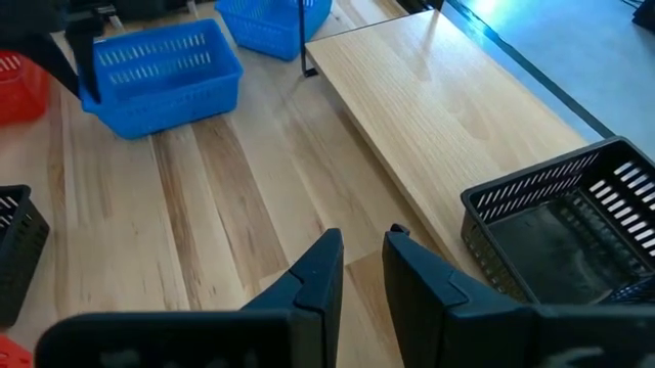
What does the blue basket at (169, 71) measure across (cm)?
15.5 centimetres
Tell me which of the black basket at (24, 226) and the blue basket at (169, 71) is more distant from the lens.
the blue basket
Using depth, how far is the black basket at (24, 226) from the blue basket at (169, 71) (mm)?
242 millimetres
